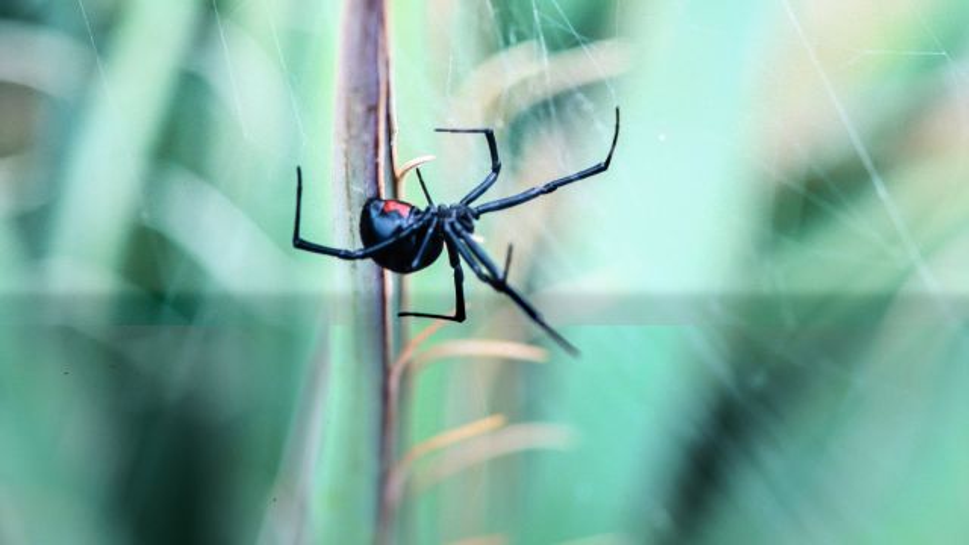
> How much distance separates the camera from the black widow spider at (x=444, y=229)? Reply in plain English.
Seen from the camera, the black widow spider at (x=444, y=229) lies at a depth of 11.9 centimeters.
